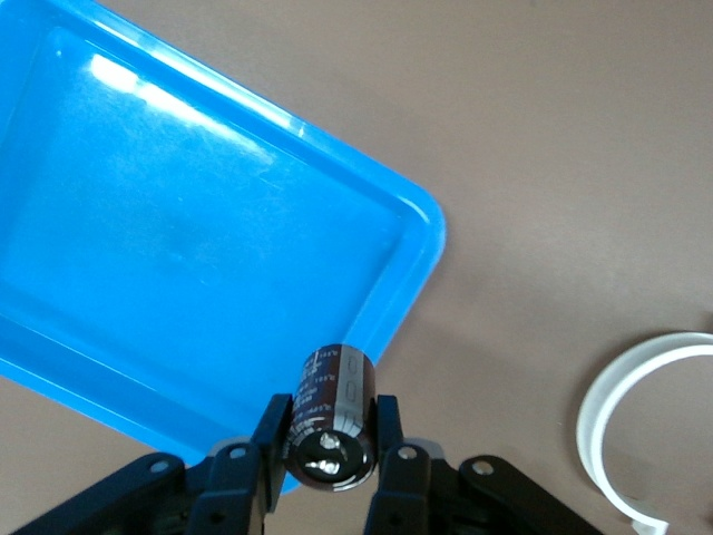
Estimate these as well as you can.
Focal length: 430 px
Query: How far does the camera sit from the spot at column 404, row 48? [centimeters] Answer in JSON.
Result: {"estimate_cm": 29.8}
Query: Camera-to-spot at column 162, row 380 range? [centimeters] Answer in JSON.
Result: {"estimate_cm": 34.5}
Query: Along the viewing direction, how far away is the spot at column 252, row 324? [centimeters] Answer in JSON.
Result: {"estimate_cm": 33.7}
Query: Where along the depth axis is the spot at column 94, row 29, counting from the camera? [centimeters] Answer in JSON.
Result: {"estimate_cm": 27.3}
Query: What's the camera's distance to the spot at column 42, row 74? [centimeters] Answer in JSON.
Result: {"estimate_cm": 29.8}
